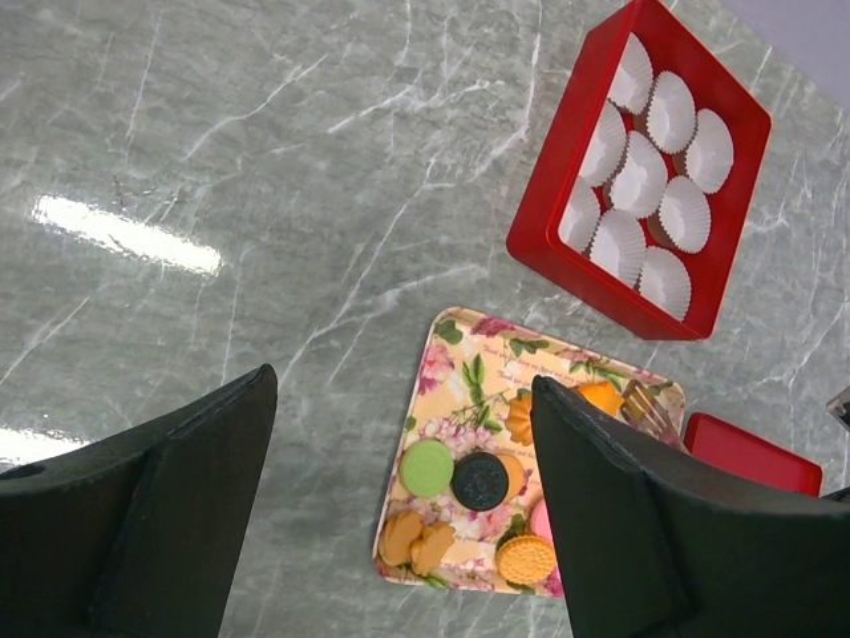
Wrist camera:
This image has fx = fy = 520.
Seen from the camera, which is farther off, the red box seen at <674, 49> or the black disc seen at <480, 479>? The red box.
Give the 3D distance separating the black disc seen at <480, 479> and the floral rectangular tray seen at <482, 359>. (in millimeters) 95 mm.
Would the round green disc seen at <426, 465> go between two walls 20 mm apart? Nope.
